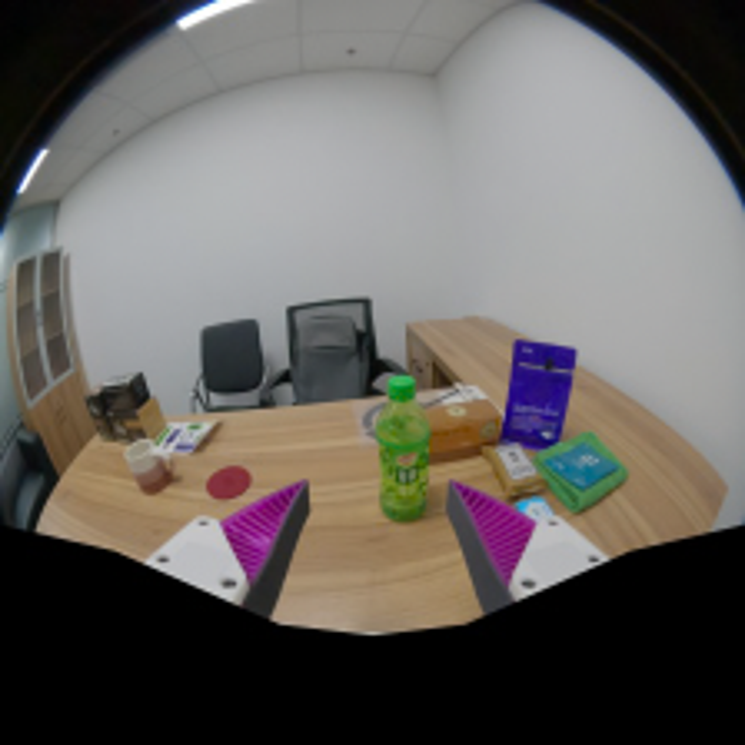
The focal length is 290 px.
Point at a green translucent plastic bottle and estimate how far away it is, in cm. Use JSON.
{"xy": [400, 430], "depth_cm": 30.8}
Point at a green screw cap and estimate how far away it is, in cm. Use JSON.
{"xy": [400, 387], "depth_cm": 30.5}
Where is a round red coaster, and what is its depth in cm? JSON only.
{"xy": [231, 483], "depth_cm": 43.5}
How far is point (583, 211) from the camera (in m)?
0.613
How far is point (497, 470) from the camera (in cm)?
40.7
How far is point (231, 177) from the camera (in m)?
1.257
